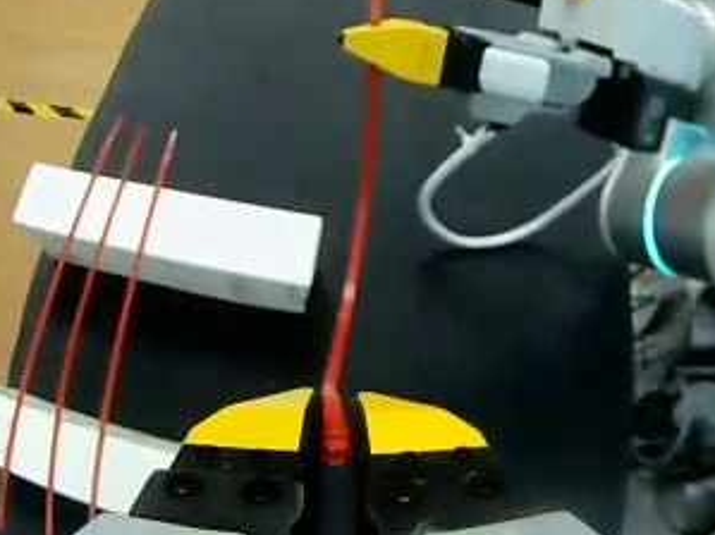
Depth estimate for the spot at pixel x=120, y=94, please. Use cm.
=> 55.6 cm
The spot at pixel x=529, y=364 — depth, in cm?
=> 53.3 cm
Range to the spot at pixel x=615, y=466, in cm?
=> 50.8 cm
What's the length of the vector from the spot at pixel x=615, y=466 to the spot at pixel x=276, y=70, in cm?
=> 64.1 cm
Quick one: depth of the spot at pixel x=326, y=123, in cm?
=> 58.6 cm
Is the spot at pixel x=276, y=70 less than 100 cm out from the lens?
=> Yes
